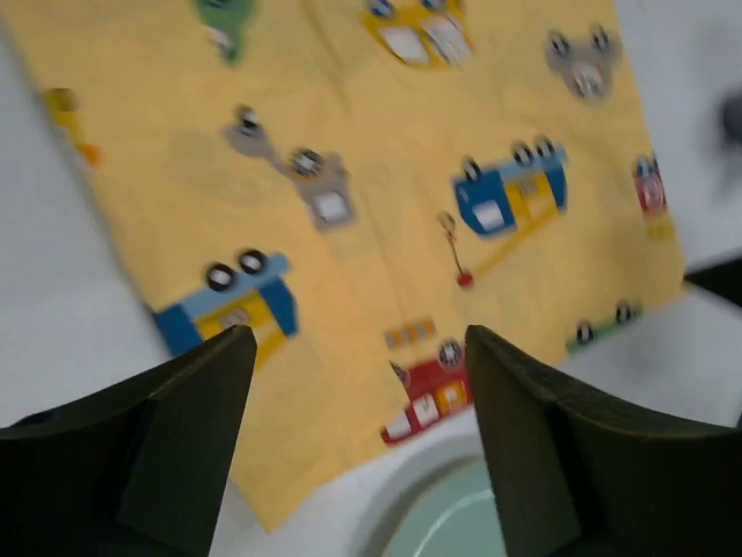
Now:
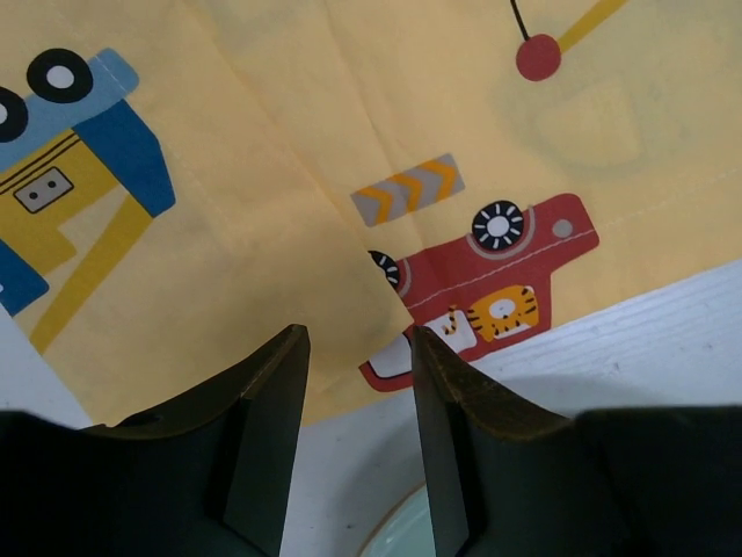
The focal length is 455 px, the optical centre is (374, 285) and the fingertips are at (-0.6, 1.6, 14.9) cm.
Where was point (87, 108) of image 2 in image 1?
[264, 279]
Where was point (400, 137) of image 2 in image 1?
[408, 306]
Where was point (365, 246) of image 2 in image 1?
[388, 359]
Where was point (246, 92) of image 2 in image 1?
[343, 281]
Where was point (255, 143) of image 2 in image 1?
[343, 305]
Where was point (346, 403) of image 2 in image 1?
[369, 455]
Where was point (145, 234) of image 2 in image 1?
[280, 347]
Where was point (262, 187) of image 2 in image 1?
[343, 327]
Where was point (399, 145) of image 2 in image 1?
[407, 309]
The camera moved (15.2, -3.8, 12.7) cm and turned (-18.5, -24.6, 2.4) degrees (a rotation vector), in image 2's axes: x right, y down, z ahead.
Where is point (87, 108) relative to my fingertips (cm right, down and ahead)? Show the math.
Match in image 1: (264, 279)
Lens distortion: small
With the camera's turn undone = (264, 279) rotated by (18.5, 24.6, -2.4) degrees = (460, 125)
Shift in x = 460 - 87 = 373 px
Pixels from centre = 460 - 374 = 86 px
Depth = (focal length · move right - pixels from centre · move ahead) / shift = (455 · 15.2 - 86 · 12.7) / 373 = (6916 - 1092.2) / 373 = 5823.8 / 373 = 15.6 cm
Right of the camera ≈ -10.0 cm
Down from the camera ≈ -6.1 cm
From the fingertips = (right, down, depth) - fingertips = (-10.0, -6.1, 15.6) - (-0.6, 1.6, 14.9) = (-9.4, -7.7, 0.7) cm
Between the fingers? no
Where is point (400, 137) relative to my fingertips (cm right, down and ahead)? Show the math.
Match in image 1: (408, 306)
Lens distortion: small
With the camera's turn undone = (408, 306) rotated by (18.5, 24.6, -2.4) degrees = (631, 139)
Shift in x = 631 - 400 = 231 px
Pixels from centre = 631 - 374 = 257 px
Depth = (focal length · move right - pixels from centre · move ahead) / shift = (455 · 15.2 - 257 · 12.7) / 231 = (6916 - 3263.9) / 231 = 3652.1 / 231 = 15.8 cm
Right of the camera = (x - centre x) · depth / focal length = (400 - 374) · 15.8 / 455 = 0.9 cm
Down from the camera = (y - centre y) · depth / focal length = (137 - 285) · 15.8 / 455 = -5.1 cm
From the fingertips = (right, down, depth) - fingertips = (0.9, -5.1, 15.8) - (-0.6, 1.6, 14.9) = (1.5, -6.7, 0.9) cm
Between the fingers? no
